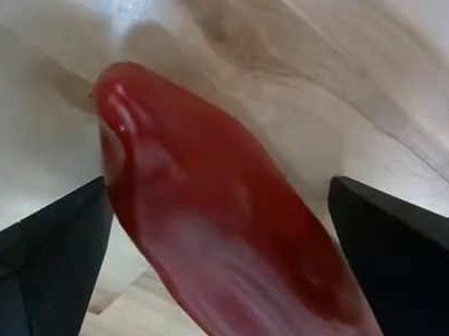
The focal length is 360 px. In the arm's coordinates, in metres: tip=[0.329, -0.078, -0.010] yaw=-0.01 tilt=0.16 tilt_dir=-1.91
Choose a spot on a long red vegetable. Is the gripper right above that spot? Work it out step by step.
Long red vegetable: at (228, 236)
Going straight down, the gripper lands at: (231, 195)
Error right in the picture ≈ -0.001 m
Error up in the picture ≈ -0.001 m
Picture right, in the arm's axes = (cos(yaw), sin(yaw)) = (cos(-0.01), sin(-0.01)) = (1.000, -0.010)
Picture up, in the arm's axes = (-sin(yaw), cos(yaw)) = (0.010, 1.000)
Move = error right × picture right + error up × picture up = -0.001 × (1.000, -0.010) + (-0.001) × (0.010, 1.000) = (-0.001, -0.001) m
Goal = tip + move = (0.329, -0.078) + (-0.001, -0.001) = (0.328, -0.079) m
Length of the move = √((-0.001)² + (-0.001)²) = 0.001 m
Lined up (within 0.02 m)? 0.001 < 0.02, so yes
